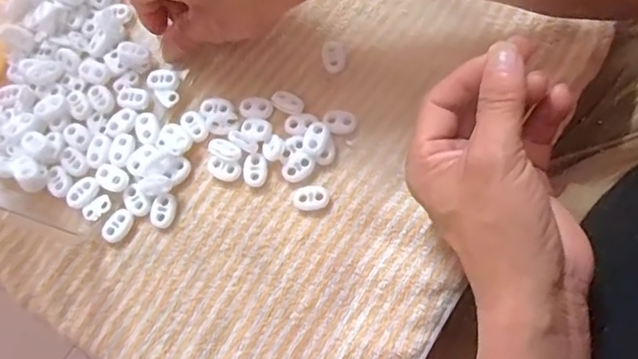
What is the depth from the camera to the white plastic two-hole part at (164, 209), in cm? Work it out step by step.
Opposite edges: (163, 193), (163, 229)
Real size across the view ≈ 2.3 cm
Apparent size = 229 − 193 = 36 px
Focal length ≈ 530 px
Depth = focal length × real size / apparent size = 530 × 2.3 / 36 = 33.9 cm
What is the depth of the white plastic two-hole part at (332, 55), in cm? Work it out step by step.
Opposite edges: (334, 40), (334, 74)
Real size across the view ≈ 2.3 cm
Apparent size = 74 − 40 = 34 px
Depth = focal length × real size / apparent size = 530 × 2.3 / 34 = 35.9 cm
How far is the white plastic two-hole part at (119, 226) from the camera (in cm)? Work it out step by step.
Opposite edges: (130, 212), (104, 240)
Real size across the view ≈ 2.4 cm
Apparent size = √((130 − 104)² + (240 − 212)²) = 38 px
Depth = focal length × real size / apparent size = 530 × 2.4 / 38 = 33.5 cm
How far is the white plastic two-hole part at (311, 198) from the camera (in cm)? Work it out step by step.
Opposite edges: (292, 198), (330, 198)
Real size across the view ≈ 2.4 cm
Apparent size = 330 − 292 = 38 px
Depth = focal length × real size / apparent size = 530 × 2.4 / 38 = 33.5 cm
